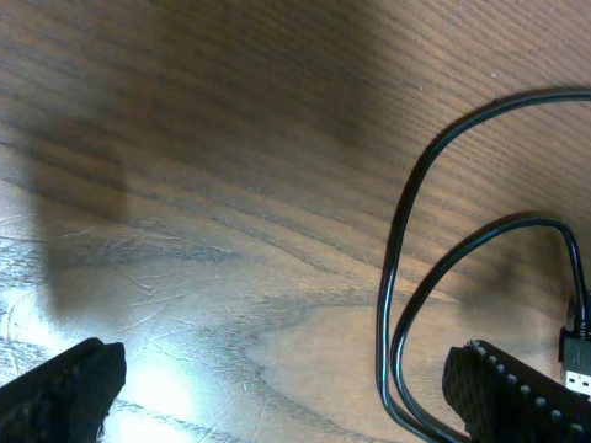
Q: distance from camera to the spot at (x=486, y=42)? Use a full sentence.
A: From the look of it, the spot at (x=486, y=42) is 0.163 metres from the camera.
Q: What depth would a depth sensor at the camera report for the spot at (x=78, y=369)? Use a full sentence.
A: The estimated depth of the spot at (x=78, y=369) from the camera is 0.080 metres.
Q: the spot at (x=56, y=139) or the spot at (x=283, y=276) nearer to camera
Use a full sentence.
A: Of the spot at (x=56, y=139) and the spot at (x=283, y=276), nearest the camera position is the spot at (x=56, y=139).
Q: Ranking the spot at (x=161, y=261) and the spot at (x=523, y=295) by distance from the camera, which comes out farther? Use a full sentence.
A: Out of the spot at (x=161, y=261) and the spot at (x=523, y=295), the one further from the camera is the spot at (x=523, y=295).
